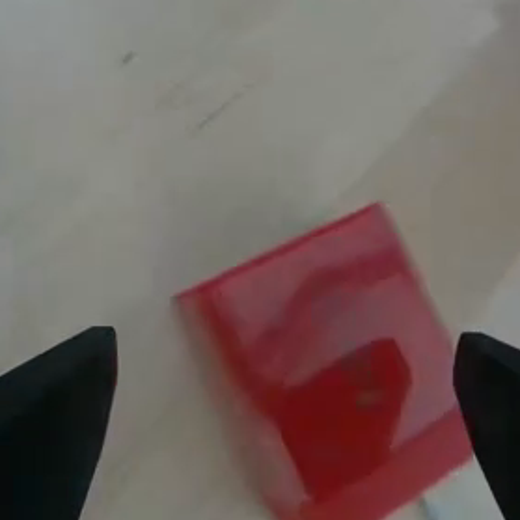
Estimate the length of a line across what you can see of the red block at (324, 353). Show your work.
Physical size ≈ 5.5 cm
Endpoints: (275, 248), (398, 508)
Apparent size = √((398 − 275)² + (508 − 248)²) = 288 px
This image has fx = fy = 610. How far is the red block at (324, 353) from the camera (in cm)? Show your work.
Depth = focal length × physical size ÷ apparent size = 610 × 5.5 ÷ 288 = 11.6 cm
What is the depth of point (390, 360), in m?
0.120
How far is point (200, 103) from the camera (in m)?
0.146
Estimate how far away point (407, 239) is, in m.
0.157
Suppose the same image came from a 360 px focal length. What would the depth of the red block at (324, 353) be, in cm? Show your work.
Depth = focal length × physical size ÷ apparent size = 360 × 5.5 ÷ 288 = 6.9 cm
